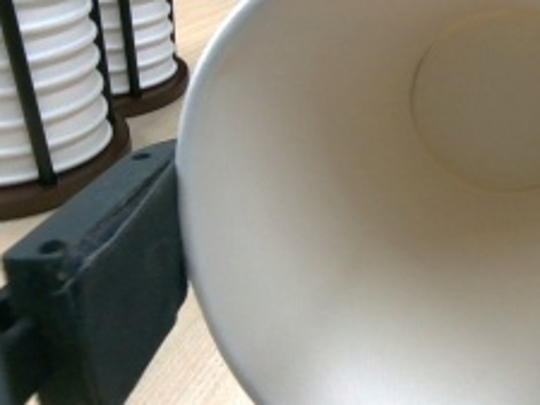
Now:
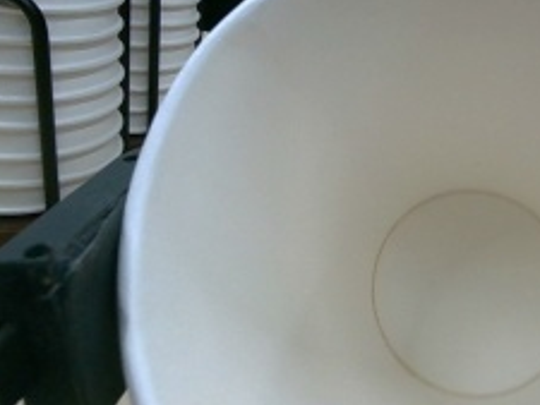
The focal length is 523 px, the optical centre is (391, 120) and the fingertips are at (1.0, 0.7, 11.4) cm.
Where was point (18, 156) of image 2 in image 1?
[0, 124]
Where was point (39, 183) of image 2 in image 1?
[27, 150]
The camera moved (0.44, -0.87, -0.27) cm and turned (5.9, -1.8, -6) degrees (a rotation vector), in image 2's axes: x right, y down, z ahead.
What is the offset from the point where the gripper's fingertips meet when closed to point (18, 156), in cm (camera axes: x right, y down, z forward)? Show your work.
Same point in image 1: (0, 124)
Lens distortion: small
With the camera's turn undone = (0, 124) rotated by (-5.9, 1.8, 6) degrees = (23, 138)
Shift in y = 138 - 156 = -18 px
Pixels from centre = 138 - 120 = 18 px
Depth = (focal length * move down - pixels from centre * move ahead) / shift = (523 * (-0.87) - 18 * (-0.27)) / (-18) = (-455.01 - (-4.86)) / (-18) = -450.15 / (-18) = 25.0 cm
Right of the camera: about -18.1 cm
Down from the camera: about 1.8 cm
Offset = (right, down, depth) - fingertips = (-18.1, 1.8, 25.0) - (1.0, 0.7, 11.4) = (-19.1, 1.1, 13.6) cm
Between the fingers? no
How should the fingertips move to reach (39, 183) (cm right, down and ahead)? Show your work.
Same point in image 1: (27, 150)
Lens distortion: small
With the camera's turn undone = (27, 150) rotated by (-5.9, 1.8, 6) degrees = (44, 166)
Shift in y = 166 - 183 = -17 px
Pixels from centre = 166 - 120 = 46 px
Depth = (focal length * move down - pixels from centre * move ahead) / shift = (523 * (-0.87) - 46 * (-0.27)) / (-17) = (-455.01 - (-12.42)) / (-17) = -442.59 / (-17) = 26.0 cm
Right of the camera: about -17.7 cm
Down from the camera: about 3.2 cm
Offset = (right, down, depth) - fingertips = (-17.7, 3.2, 26.0) - (1.0, 0.7, 11.4) = (-18.7, 2.5, 14.6) cm
Between the fingers? no
